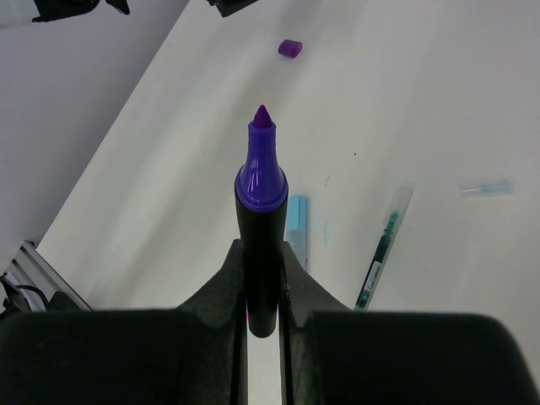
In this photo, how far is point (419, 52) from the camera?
0.403 metres

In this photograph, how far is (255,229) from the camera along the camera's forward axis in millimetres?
106

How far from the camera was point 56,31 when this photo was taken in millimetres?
623

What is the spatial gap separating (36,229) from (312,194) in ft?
2.052

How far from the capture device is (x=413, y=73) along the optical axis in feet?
1.298

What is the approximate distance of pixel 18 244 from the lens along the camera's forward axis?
2.221 ft

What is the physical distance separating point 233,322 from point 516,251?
305 mm

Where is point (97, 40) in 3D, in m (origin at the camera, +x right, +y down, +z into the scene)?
(-0.357, -0.340, 0.682)

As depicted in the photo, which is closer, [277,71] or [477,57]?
[477,57]

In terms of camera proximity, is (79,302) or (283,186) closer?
(283,186)

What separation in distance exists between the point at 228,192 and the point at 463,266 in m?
0.295

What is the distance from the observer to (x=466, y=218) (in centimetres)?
30.8

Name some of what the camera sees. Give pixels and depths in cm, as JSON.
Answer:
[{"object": "stubby black marker", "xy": [259, 181], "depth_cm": 9.7}, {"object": "thin dark pen", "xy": [385, 245], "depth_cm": 32.8}, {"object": "light-blue highlighter", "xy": [297, 221], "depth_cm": 37.4}, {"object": "purple cap", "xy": [290, 48], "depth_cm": 50.0}]

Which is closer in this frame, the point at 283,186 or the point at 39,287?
the point at 283,186

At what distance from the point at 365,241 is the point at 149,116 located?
0.489 m

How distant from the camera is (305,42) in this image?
509mm

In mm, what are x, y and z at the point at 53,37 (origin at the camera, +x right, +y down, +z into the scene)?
(-410, -317, 624)

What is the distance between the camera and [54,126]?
66.6 cm
